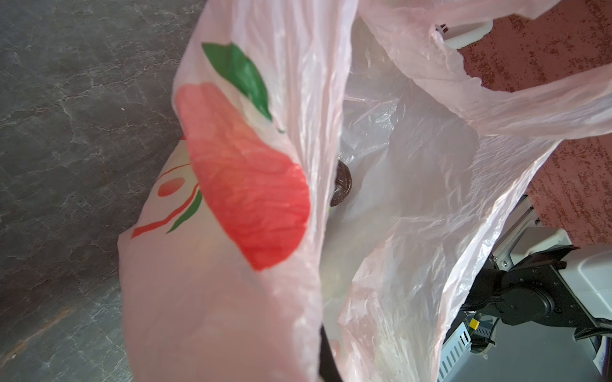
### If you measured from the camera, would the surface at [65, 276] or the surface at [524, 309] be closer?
the surface at [65, 276]

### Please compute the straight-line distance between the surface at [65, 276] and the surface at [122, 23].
0.268 m

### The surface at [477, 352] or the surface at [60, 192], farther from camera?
the surface at [477, 352]

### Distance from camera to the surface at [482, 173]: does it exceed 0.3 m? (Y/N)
N

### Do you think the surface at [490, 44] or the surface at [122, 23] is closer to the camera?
the surface at [122, 23]

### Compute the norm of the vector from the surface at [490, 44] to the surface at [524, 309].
0.494 m

